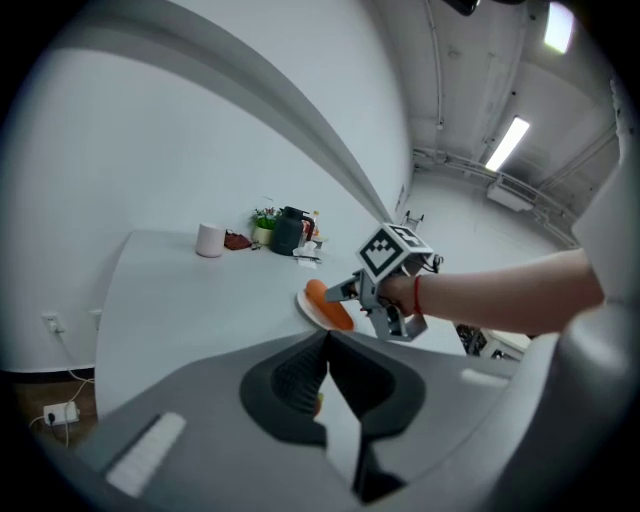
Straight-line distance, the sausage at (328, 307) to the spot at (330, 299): forty-one millimetres.
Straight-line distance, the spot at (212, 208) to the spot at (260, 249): two hundred seventy-one millimetres.
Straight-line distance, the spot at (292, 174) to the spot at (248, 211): three hundred thirty-three millimetres.
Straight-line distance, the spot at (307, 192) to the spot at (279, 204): two hundred thirty-four millimetres.
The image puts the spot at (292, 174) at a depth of seven hundred eighty-nine millimetres.
